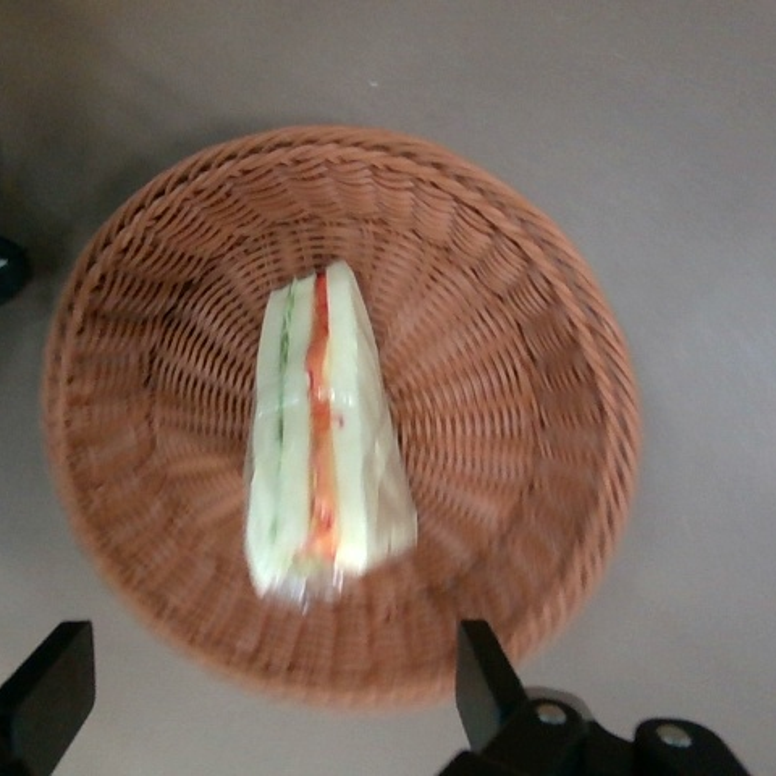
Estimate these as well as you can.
[request] If the basket at 521,372 were dragged vertically to the bottom of the photo, would the bottom-right quarter contain it?
[reply] yes
[request] Hit the basket at 521,372 sideways toward the nearest side edge of the frame. Which way is that, left or right?
[reply] right
